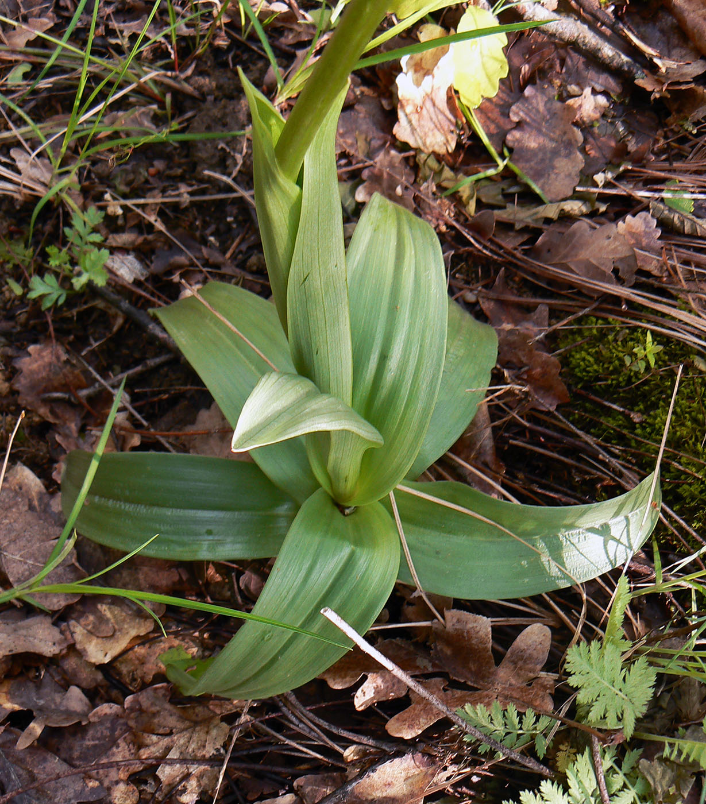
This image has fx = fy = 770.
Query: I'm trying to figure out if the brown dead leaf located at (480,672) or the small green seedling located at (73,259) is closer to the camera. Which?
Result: the brown dead leaf
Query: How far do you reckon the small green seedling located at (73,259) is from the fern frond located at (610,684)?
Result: 30.7 centimeters
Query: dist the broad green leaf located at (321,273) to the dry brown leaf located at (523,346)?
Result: 14.2 centimeters
